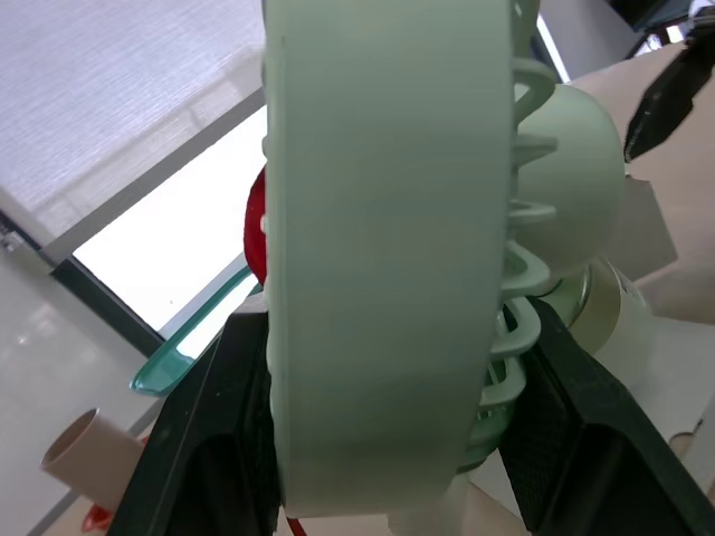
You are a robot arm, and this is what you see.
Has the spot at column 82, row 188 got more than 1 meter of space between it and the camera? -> No.
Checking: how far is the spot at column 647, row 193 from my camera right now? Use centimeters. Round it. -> It's about 27 centimeters away.
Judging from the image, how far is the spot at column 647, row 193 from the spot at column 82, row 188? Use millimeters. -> My estimate is 761 millimeters.
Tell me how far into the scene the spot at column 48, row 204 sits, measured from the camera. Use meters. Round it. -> Depth: 0.67 meters.
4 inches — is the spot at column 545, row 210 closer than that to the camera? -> Yes.
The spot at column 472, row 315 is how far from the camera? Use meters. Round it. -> 0.06 meters, roughly.
